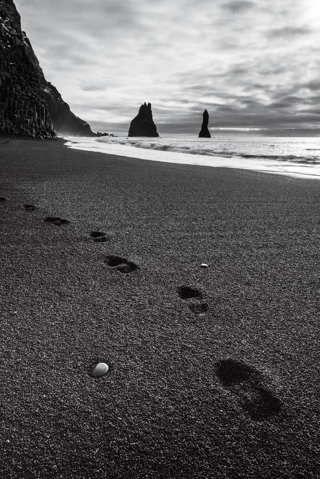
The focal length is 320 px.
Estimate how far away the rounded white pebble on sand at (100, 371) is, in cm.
118.7
